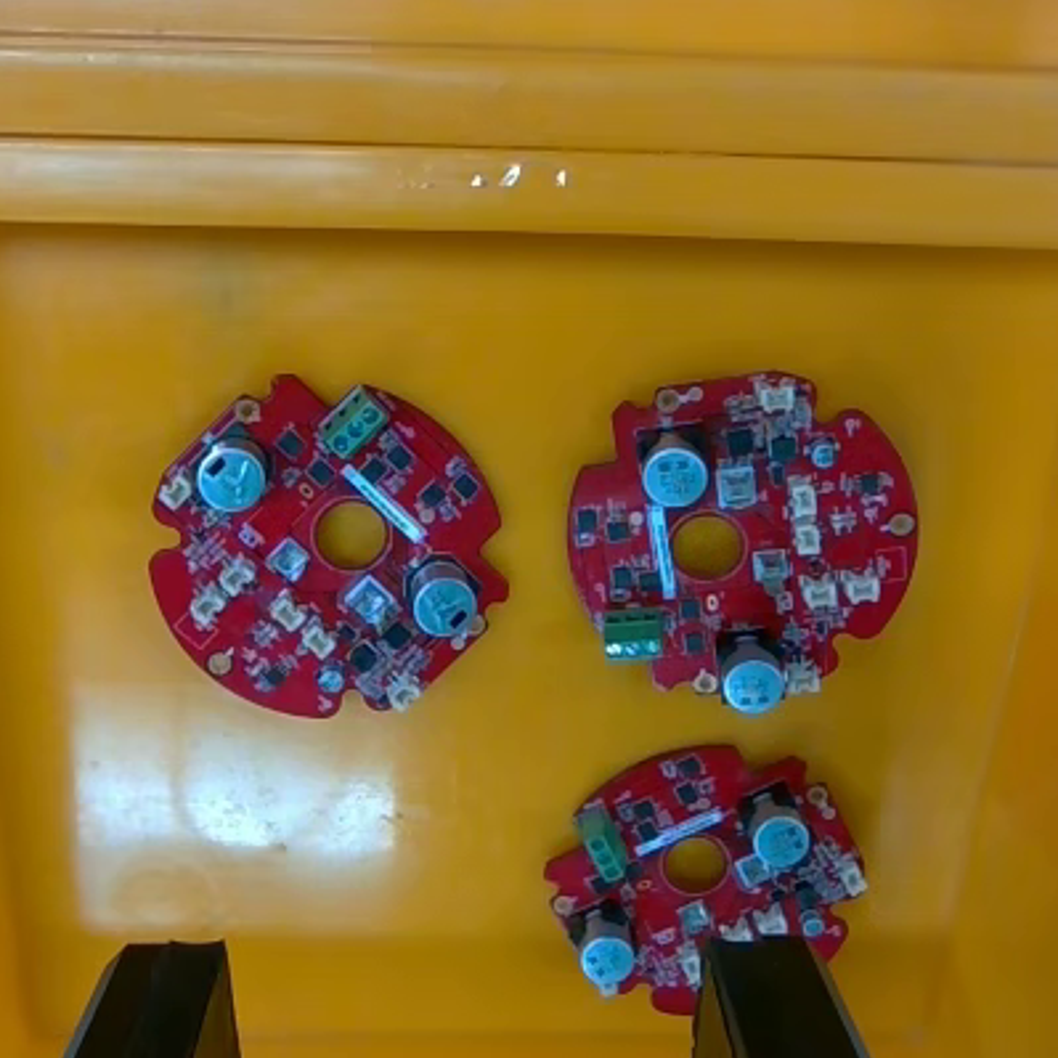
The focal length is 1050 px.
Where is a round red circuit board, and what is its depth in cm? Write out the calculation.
Position in the image: (823, 534)
Edges: (607, 462), (887, 620)
Size in pixels = √((887 − 607)² + (620 − 462)²) = 322 px
Actual size ≈ 8.7 cm
Depth = focal length × actual size / size in pixels = 1050 × 8.7 / 322 = 28.4 cm
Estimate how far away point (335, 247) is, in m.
0.258
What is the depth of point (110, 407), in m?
0.271
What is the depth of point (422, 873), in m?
0.324
